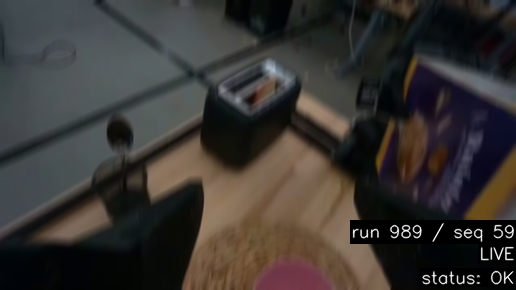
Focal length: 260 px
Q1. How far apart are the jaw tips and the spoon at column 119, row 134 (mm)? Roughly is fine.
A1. Roughly 423 mm

